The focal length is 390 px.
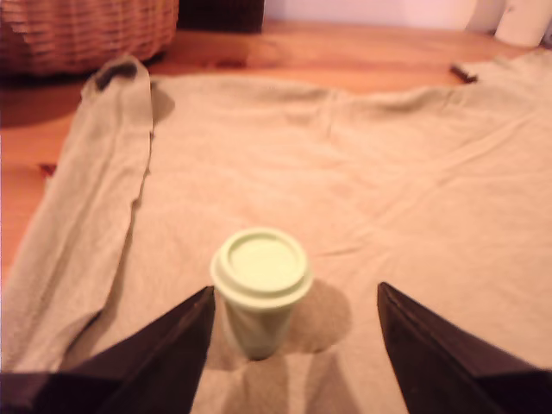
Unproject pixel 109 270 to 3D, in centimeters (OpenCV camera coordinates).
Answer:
(-7.3, 2.6, 17.0)

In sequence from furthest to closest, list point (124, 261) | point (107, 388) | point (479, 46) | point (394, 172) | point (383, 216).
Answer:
point (479, 46)
point (394, 172)
point (383, 216)
point (124, 261)
point (107, 388)

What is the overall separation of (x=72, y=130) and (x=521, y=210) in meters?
0.300

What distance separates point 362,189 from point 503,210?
0.088 meters

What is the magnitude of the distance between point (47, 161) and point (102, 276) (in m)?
0.121

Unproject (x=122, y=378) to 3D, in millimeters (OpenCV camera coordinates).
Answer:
(-30, 32, 75)

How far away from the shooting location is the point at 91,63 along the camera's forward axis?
0.335 metres

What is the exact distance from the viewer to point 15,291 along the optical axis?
151 mm

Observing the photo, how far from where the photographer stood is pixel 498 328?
0.558 ft

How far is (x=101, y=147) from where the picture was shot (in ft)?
0.815

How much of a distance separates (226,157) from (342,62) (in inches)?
10.53

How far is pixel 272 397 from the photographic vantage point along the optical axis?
136 millimetres

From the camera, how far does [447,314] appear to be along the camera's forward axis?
17.3cm

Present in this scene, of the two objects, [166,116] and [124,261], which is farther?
[166,116]

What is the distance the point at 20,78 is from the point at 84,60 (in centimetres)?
6.0

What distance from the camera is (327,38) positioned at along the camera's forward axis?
542 millimetres

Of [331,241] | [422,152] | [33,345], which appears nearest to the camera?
[33,345]

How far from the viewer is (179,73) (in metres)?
0.379

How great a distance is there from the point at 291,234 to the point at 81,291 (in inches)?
3.97

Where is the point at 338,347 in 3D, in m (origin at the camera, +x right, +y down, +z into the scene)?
(0.024, 0.054, 0.154)

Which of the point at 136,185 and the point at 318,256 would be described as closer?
the point at 318,256

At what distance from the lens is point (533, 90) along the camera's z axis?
0.431 meters
